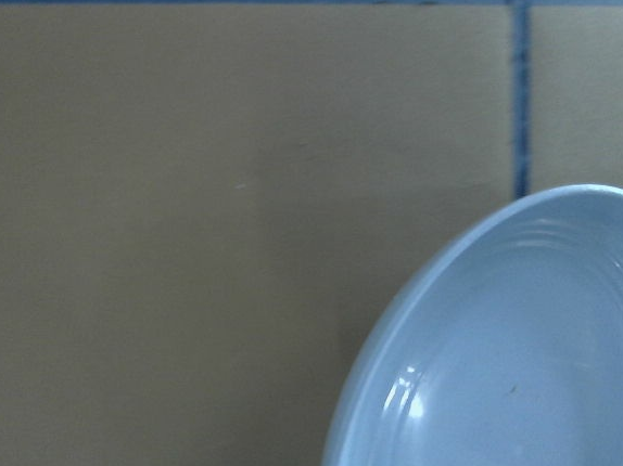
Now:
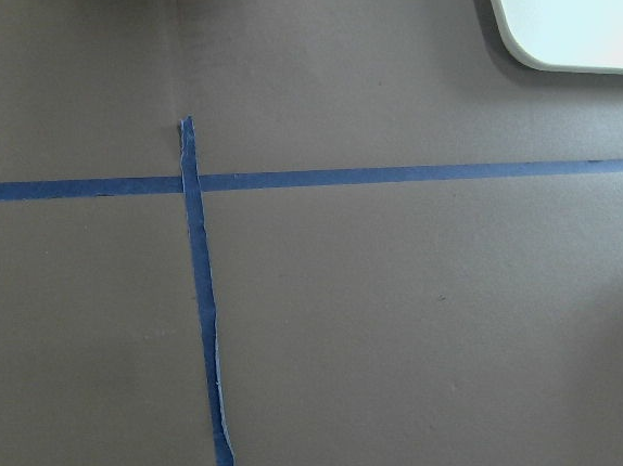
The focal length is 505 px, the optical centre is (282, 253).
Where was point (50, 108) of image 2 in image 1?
out of view
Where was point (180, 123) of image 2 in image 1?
out of view
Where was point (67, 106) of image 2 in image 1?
out of view
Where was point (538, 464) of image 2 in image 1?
hidden
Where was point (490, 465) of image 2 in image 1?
hidden
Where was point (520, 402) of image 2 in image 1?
hidden
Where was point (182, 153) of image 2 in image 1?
out of view
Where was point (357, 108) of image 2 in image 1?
out of view
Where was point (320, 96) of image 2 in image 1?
out of view
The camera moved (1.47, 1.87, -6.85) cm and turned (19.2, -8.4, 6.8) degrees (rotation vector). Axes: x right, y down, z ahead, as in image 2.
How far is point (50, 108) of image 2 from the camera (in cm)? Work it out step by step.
Same point in image 1: out of view, so can't triangulate
Depth by eye ≈ 27.2 cm
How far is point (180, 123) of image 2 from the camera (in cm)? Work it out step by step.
Same point in image 1: out of view, so can't triangulate
Depth by eye ≈ 29.0 cm
